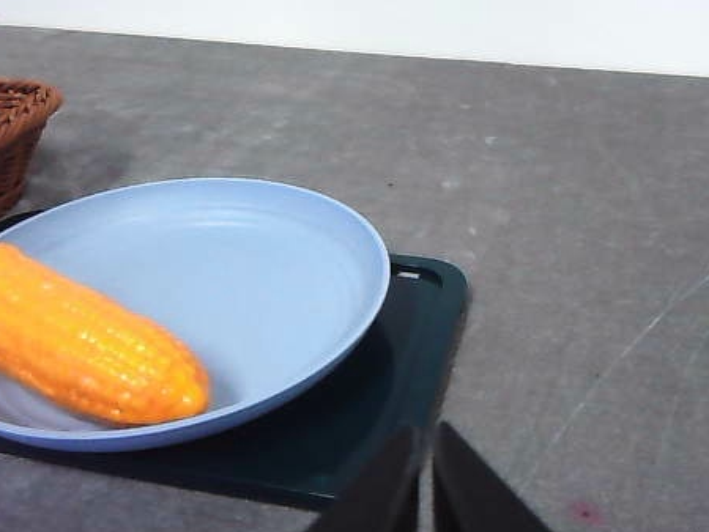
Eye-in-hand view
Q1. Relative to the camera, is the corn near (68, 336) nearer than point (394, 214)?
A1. Yep.

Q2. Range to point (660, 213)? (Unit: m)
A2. Maybe 0.436 meters.

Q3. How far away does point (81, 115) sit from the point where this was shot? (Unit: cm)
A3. I'd estimate 59.8 centimeters.

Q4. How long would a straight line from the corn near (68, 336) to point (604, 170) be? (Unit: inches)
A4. Roughly 14.5 inches.

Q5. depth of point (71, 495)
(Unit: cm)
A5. Approximately 26.9 centimeters.

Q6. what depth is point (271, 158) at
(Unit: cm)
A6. It's roughly 52.1 centimeters from the lens.

